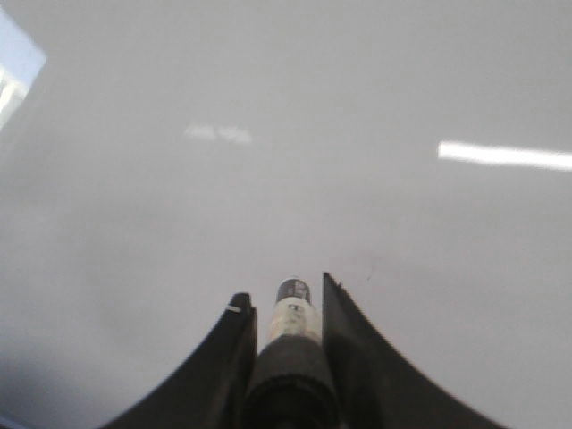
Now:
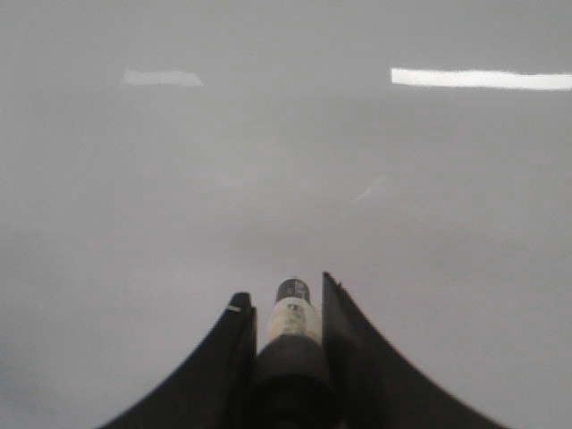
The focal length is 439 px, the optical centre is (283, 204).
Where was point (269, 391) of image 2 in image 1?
on the gripper
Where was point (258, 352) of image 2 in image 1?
on the gripper
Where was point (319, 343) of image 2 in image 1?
on the gripper
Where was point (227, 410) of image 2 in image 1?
on the gripper
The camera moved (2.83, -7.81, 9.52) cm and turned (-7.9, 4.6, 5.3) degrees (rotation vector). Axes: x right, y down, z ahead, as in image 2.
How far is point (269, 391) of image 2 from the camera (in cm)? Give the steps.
Same point in image 1: it moves with the camera, so can't triangulate
Depth ≈ 7.2 cm
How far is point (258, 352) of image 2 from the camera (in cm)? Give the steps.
Same point in image 1: it moves with the camera, so can't triangulate
Depth ≈ 8.3 cm
